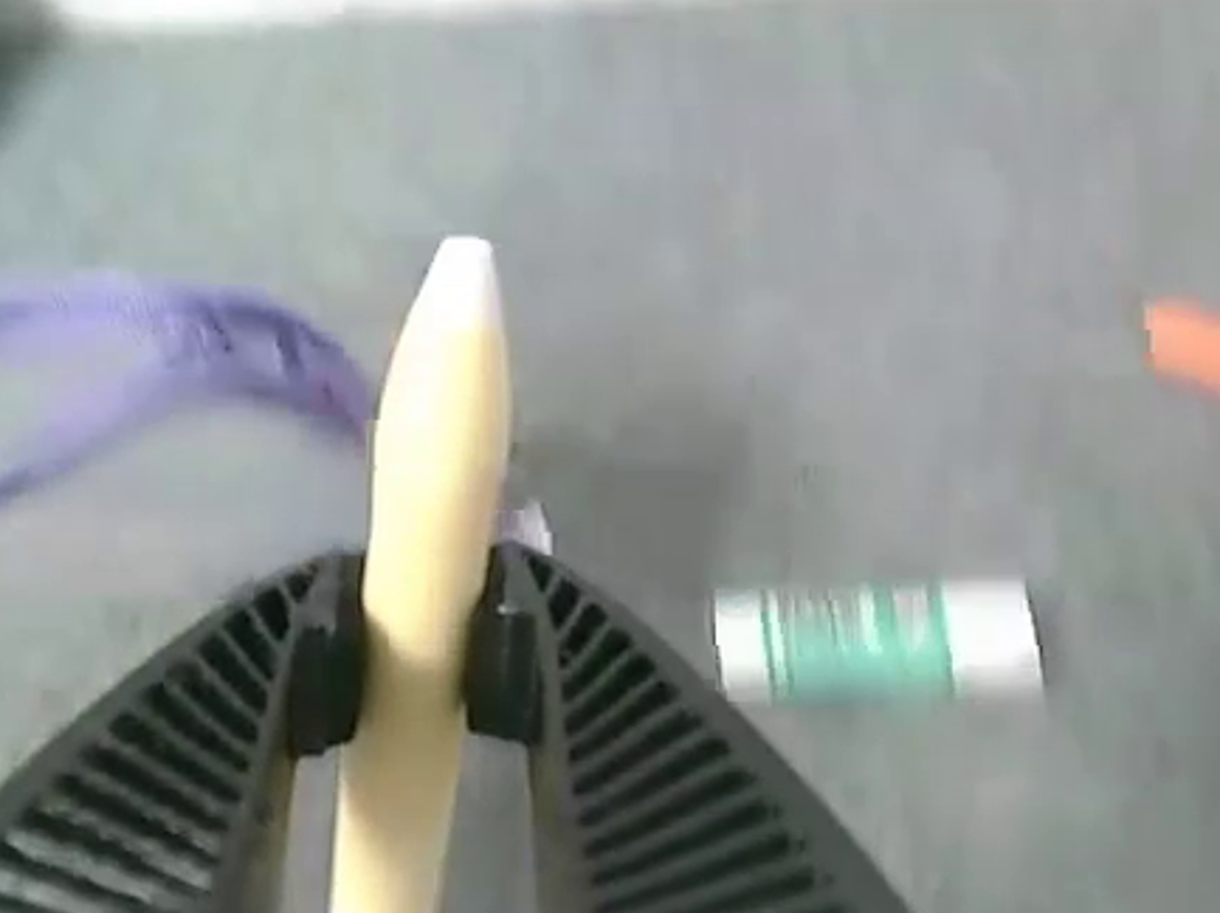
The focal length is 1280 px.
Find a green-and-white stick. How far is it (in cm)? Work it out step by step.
Position in the image: (874, 643)
Edge pixels: (717, 648), (1035, 634)
Span in pixels = sqrt((1035 - 717)^2 + (648 - 634)^2) = 318 px
Real span: about 8.3 cm
Depth = focal length * real span / span in pixels = 1280 * 8.3 / 318 = 33.4 cm
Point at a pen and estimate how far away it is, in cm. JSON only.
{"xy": [426, 517], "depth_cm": 11.8}
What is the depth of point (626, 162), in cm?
48.2
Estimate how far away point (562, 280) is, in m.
0.465
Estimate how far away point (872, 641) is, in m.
0.351
